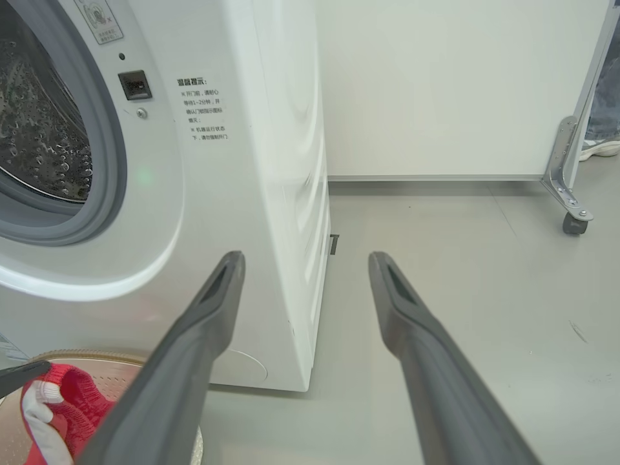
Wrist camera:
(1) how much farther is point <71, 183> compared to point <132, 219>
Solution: Around 213 mm
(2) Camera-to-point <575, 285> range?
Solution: Around 645 mm
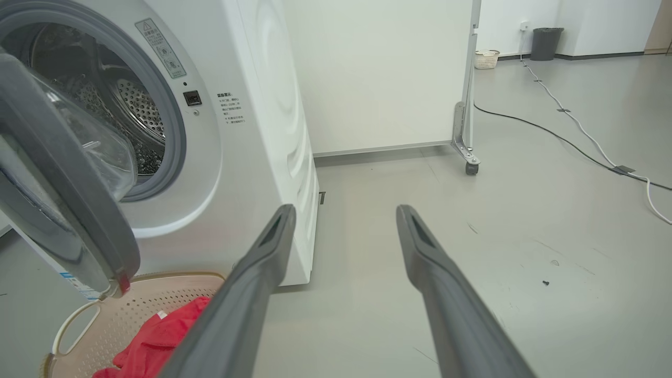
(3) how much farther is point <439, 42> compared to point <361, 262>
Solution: Around 146 mm
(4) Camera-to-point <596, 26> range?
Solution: Around 2125 mm
